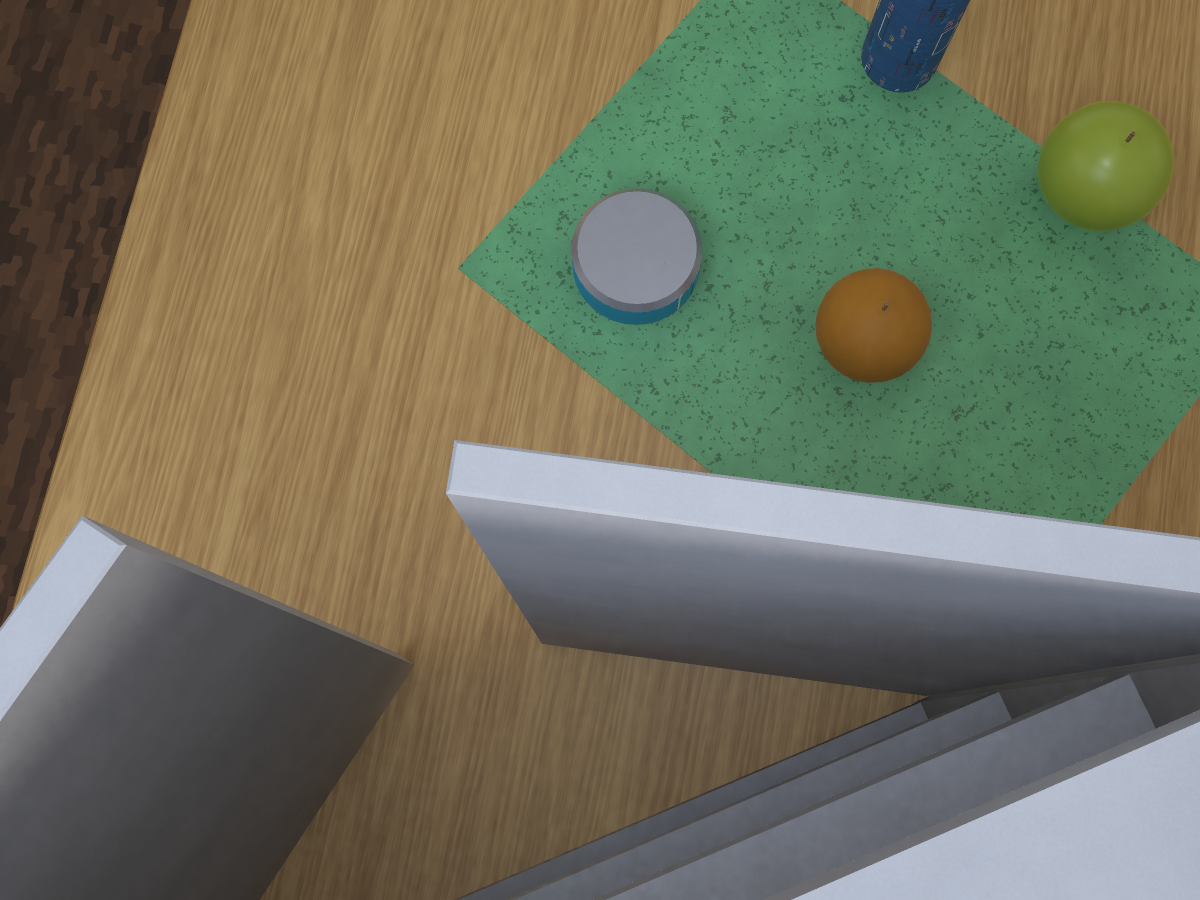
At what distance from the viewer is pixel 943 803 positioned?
0.480 m

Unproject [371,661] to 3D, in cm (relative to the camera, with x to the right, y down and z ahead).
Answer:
(-12.1, 11.2, 70.4)

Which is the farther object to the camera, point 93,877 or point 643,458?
point 643,458

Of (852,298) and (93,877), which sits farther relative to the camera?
(852,298)

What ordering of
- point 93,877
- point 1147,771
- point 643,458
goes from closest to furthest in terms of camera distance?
point 1147,771 < point 93,877 < point 643,458

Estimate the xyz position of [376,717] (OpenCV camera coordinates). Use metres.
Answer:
(-0.137, 0.164, 0.817)

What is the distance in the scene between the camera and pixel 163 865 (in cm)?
54.9

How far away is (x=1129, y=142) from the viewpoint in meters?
0.829

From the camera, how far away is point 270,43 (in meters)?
0.932

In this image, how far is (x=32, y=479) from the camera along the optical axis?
1.597 meters

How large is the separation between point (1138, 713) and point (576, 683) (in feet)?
1.350

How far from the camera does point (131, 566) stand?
345mm

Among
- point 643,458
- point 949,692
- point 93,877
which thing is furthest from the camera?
point 643,458

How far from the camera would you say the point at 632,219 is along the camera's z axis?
86.4cm

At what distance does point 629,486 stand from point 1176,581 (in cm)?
13.7

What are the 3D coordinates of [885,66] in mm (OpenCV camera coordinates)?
(191, -257, 892)

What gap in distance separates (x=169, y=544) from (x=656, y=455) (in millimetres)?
319

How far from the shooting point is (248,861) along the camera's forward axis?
0.707m

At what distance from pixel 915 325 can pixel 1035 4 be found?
0.937 ft

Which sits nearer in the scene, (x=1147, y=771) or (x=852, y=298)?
(x=1147, y=771)

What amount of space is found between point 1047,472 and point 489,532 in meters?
0.569

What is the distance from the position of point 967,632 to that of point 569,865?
397mm

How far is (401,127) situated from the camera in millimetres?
918
